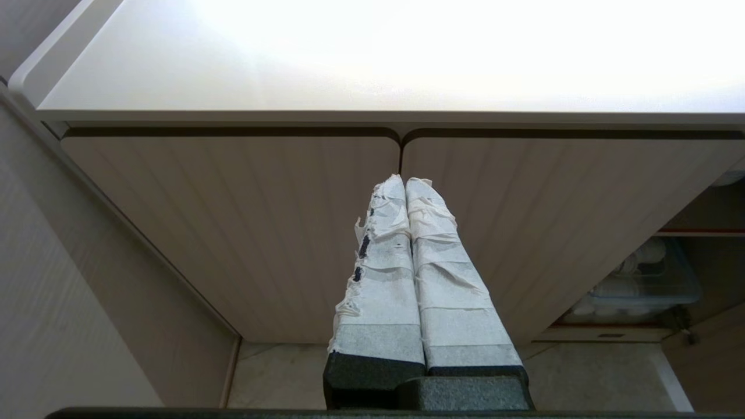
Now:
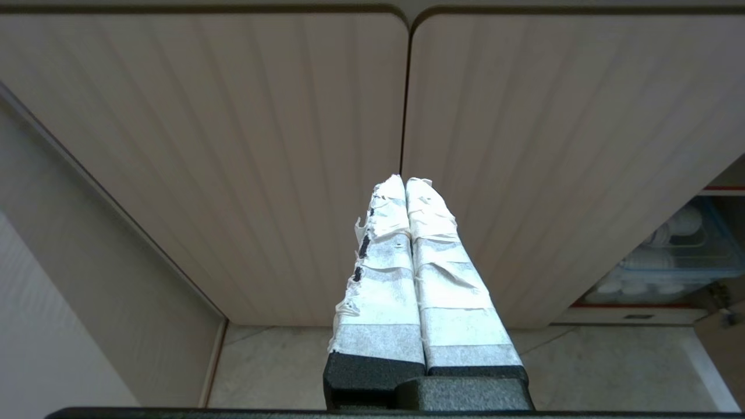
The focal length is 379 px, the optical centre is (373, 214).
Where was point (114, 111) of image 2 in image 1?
[168, 192]
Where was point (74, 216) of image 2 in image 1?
[124, 263]
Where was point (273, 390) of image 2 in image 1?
[283, 401]
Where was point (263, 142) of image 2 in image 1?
[285, 212]
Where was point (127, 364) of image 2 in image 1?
[162, 383]
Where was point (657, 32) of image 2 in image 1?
[587, 147]
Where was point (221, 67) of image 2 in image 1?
[256, 166]
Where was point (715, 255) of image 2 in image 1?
[675, 283]
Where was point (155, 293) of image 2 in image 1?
[183, 320]
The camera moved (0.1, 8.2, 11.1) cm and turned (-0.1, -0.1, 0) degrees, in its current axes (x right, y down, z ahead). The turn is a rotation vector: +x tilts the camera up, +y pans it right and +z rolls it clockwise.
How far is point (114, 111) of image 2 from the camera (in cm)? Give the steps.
Match in image 1: (168, 192)
Lens distortion: small
Without the rotation = (168, 192) rotated by (0.1, 0.1, 0) degrees = (169, 191)
Disparity in y = 191 - 111 = 80 px
Pixels from centre = 191 - 214 = -23 px
Depth = (focal length * move down - pixels from centre * move ahead) / disparity = (379 * 8.2 - (-23) * 11.1) / 80 = (3107.8 - (-255.3)) / 80 = 3363.1 / 80 = 42.0 cm
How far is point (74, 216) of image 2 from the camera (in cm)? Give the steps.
Match in image 1: (124, 263)
Lens distortion: small
Without the rotation = (124, 263) rotated by (0.1, 0.1, 0) degrees = (125, 262)
Disparity in x = 125 - 74 = 51 px
Pixels from centre = 125 - 373 = -248 px
Depth = (focal length * move right - pixels from centre * move ahead) / disparity = (379 * 0.1 - (-248) * 11.1) / 51 = (37.9 - (-2752.8)) / 51 = 2790.7 / 51 = 54.7 cm
